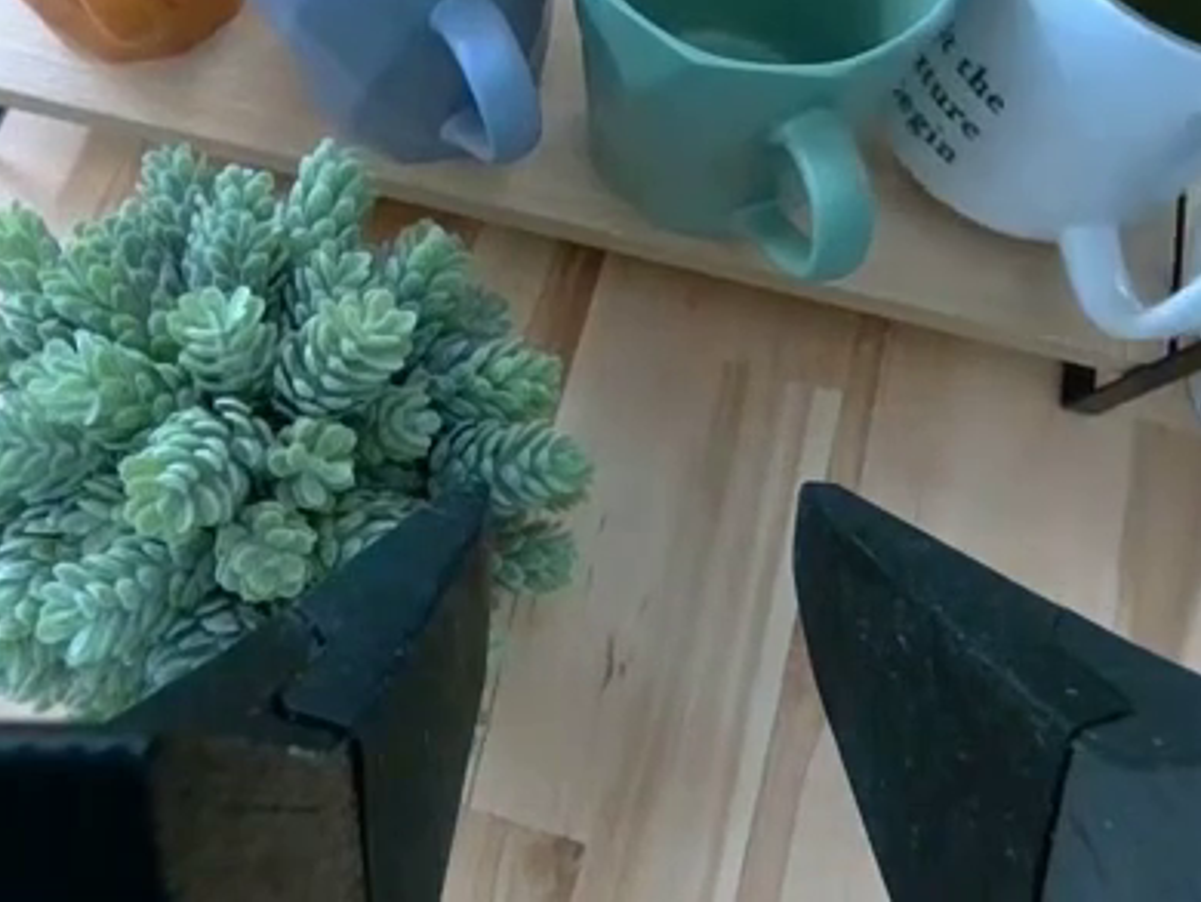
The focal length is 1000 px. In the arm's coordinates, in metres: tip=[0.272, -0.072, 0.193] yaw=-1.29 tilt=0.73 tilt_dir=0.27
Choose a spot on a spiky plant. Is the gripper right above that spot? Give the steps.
Spiky plant: pixel (238, 426)
Spot straight below the gripper: (597, 674)
Error right in the picture ≈ -0.071 m
Error up in the picture ≈ 0.033 m
Picture right, in the arm's axes = (cos(yaw), sin(yaw)) = (cos(-1.29), sin(-1.29)) = (0.277, -0.961)
Picture up, in the arm's axes = (-sin(yaw), cos(yaw)) = (0.961, 0.277)
Move = error right × picture right + error up × picture up = -0.071 × (0.277, -0.961) + 0.033 × (0.961, 0.277) = (0.012, 0.077) m
New position = tip + move = (0.272, -0.072) + (0.012, 0.077) = (0.284, 0.005) m
Length of the move = √(0.012² + 0.077²) = 0.078 m
Lined up (within 0.02 m)? 0.078 ≥ 0.02, so no
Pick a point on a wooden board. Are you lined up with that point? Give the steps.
Wooden board: pixel (562, 201)
Spot straight below the gripper: (597, 674)
Error right in the picture ≈ -0.011 m
Error up in the picture ≈ 0.130 m
Picture right, in the arm's axes = (cos(yaw), sin(yaw)) = (cos(-1.29), sin(-1.29)) = (0.277, -0.961)
Picture up, in the arm's axes = (-sin(yaw), cos(yaw)) = (0.961, 0.277)
Move = error right × picture right + error up × picture up = -0.011 × (0.277, -0.961) + 0.130 × (0.961, 0.277) = (0.122, 0.047) m
New position = tip + move = (0.272, -0.072) + (0.122, 0.047) = (0.394, -0.025) m
Length of the move = √(0.122² + 0.047²) = 0.131 m
Lined up (within 0.02 m)? 0.131 ≥ 0.02, so no
